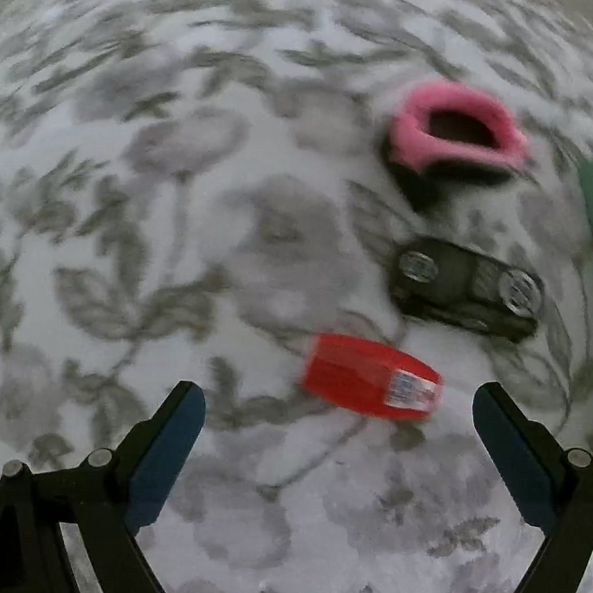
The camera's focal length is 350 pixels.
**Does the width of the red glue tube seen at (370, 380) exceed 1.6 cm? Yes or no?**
Yes.

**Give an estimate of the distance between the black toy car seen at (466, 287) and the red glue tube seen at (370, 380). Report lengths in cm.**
Approximately 5.2 cm.

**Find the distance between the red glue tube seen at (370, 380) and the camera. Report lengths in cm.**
Approximately 12.4 cm.

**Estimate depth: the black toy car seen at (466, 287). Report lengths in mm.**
Approximately 130 mm.

